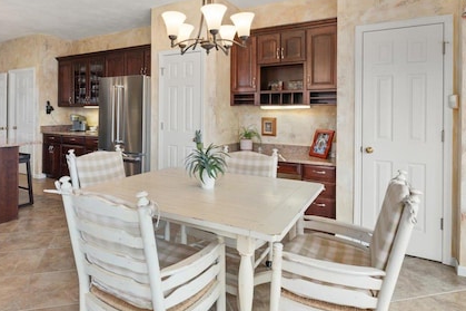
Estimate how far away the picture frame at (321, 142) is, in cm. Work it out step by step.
Edge pixels: (325, 129), (318, 158)
True size ~ 35.2 cm
Size in pixels = sqrt((325 - 318)**2 + (158 - 129)**2) = 30 px
Focal length ~ 330 px
Distance from the camera = focal length * true size / size in pixels = 330 * 35.2 / 30 = 387.2 cm
